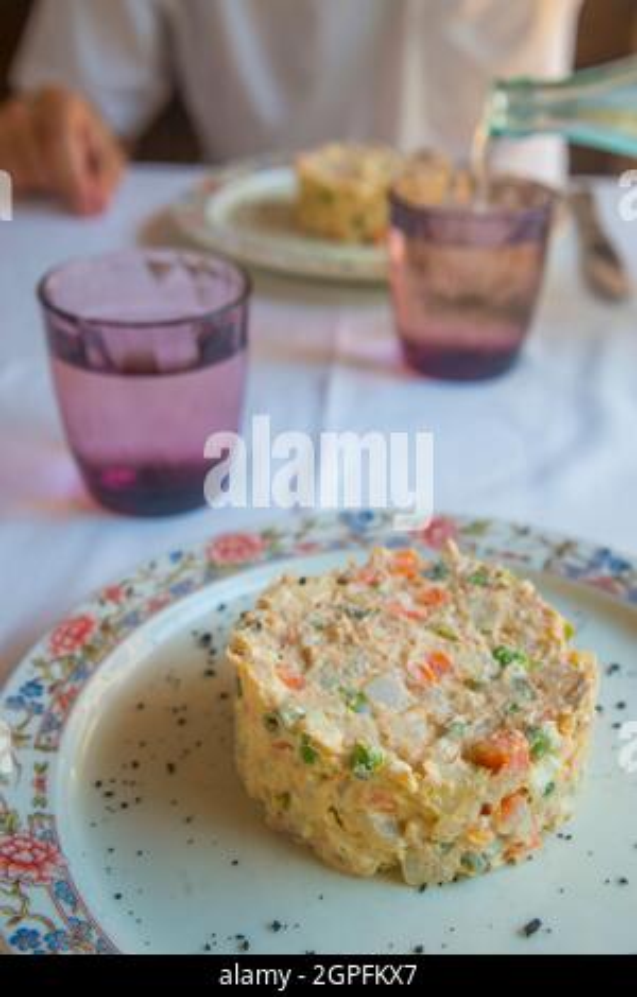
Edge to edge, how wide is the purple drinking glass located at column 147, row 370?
About 7.4cm, judging by the image.
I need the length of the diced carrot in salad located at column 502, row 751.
About 1.7cm.
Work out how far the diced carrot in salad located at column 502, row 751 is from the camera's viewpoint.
Approximately 55.7cm.
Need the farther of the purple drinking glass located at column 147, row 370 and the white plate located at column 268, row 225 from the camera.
The white plate.
